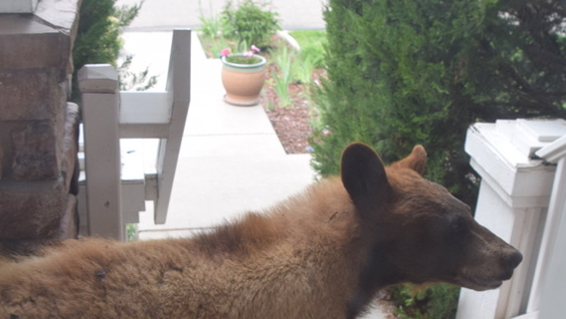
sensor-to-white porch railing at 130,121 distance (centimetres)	256
